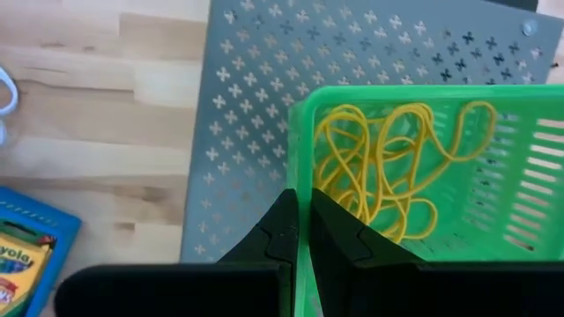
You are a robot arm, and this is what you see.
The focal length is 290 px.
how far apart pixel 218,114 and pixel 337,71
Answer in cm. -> About 8 cm
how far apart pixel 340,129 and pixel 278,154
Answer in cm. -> About 4 cm
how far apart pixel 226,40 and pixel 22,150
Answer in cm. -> About 28 cm
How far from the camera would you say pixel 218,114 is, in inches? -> About 7 in
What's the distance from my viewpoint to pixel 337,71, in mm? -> About 174 mm
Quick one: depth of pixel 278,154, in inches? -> About 7 in
